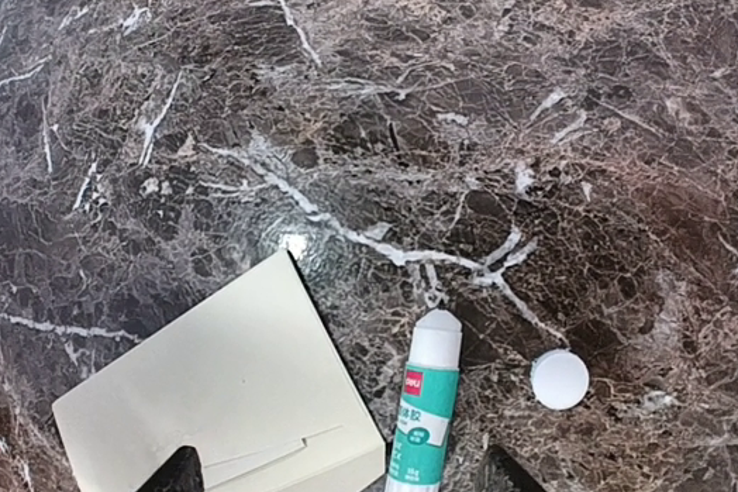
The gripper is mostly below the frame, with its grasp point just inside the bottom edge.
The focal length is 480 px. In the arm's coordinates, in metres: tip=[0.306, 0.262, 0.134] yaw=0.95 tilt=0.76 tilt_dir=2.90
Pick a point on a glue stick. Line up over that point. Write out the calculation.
Glue stick: at (430, 374)
Spot straight below the gripper: (422, 411)
Error right in the image ≈ 0.003 m
Error up in the image ≈ 0.016 m
Image right, in the arm's axes = (cos(yaw), sin(yaw)) = (cos(0.95), sin(0.95)) = (0.582, 0.813)
Image up, in the arm's axes = (-sin(yaw), cos(yaw)) = (-0.813, 0.582)
Move = error right × image right + error up × image up = 0.003 × (0.582, 0.813) + 0.016 × (-0.813, 0.582) = (-0.011, 0.012) m
Goal = tip + move = (0.306, 0.262) + (-0.011, 0.012) = (0.295, 0.274) m
Length of the move = √((-0.011)² + 0.012²) = 0.016 m
Lined up before the move (within 0.02 m)? 0.016 < 0.02, so yes
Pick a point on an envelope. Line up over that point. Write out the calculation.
Envelope: at (242, 381)
Spot straight below the gripper: (422, 411)
Error right in the image ≈ -0.096 m
Error up in the image ≈ 0.009 m
Image right, in the arm's axes = (cos(yaw), sin(yaw)) = (cos(0.95), sin(0.95)) = (0.582, 0.813)
Image up, in the arm's axes = (-sin(yaw), cos(yaw)) = (-0.813, 0.582)
Move = error right × image right + error up × image up = -0.096 × (0.582, 0.813) + 0.009 × (-0.813, 0.582) = (-0.063, -0.073) m
Goal = tip + move = (0.306, 0.262) + (-0.063, -0.073) = (0.243, 0.189) m
Length of the move = √((-0.063)² + (-0.073)²) = 0.096 m
Lined up before the move (within 0.02 m)? 0.096 ≥ 0.02, so no
